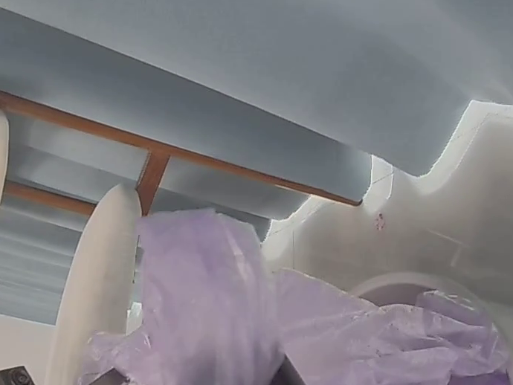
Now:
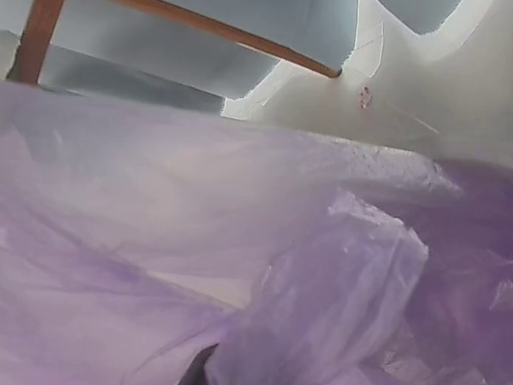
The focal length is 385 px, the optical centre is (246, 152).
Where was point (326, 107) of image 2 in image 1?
[350, 228]
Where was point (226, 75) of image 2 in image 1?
[272, 205]
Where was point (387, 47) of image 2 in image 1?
[395, 182]
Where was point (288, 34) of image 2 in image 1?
[321, 180]
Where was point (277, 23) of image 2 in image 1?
[313, 174]
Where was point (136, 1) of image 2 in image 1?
[218, 167]
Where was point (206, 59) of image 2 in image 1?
[257, 194]
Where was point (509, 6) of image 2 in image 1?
[478, 152]
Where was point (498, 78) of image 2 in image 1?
[471, 206]
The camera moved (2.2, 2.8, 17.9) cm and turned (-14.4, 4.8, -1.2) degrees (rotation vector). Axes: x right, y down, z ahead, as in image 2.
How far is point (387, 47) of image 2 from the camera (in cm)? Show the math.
Match in image 1: (395, 182)
Lens distortion: too large to triangulate
Depth by eye ≈ 45.8 cm
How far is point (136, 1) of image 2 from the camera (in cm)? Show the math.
Match in image 1: (218, 167)
Lens distortion: too large to triangulate
Depth by eye ≈ 34.2 cm
